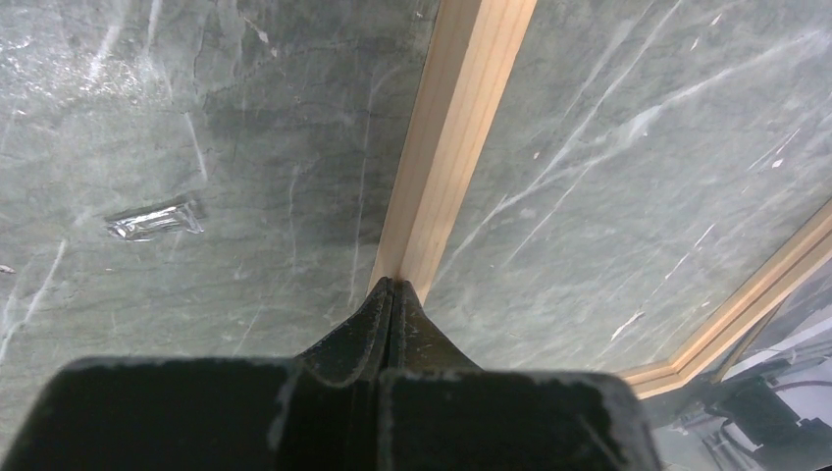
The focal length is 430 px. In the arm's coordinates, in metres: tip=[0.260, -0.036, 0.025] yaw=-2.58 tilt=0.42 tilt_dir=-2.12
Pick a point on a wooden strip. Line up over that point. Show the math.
Wooden strip: at (481, 26)
Going straight down, the gripper lands at: (384, 260)
Gap right in the picture ≈ 0.025 m
Gap up in the picture ≈ 0.081 m
Picture right, in the arm's axes = (cos(yaw), sin(yaw)) = (cos(-2.58), sin(-2.58)) = (-0.846, -0.533)
Picture up, in the arm's axes = (-sin(yaw), cos(yaw)) = (0.533, -0.846)
Move = gap right · picture right + gap up · picture up = 0.025 · (-0.846, -0.533) + 0.081 · (0.533, -0.846) = (0.022, -0.082) m
Target = tip + move = (0.260, -0.036) + (0.022, -0.082) = (0.282, -0.118) m
Distance to move = √(0.022² + (-0.082)²) = 0.085 m
Lined up to begin with (within 0.02 m)? 0.085 ≥ 0.02, so no
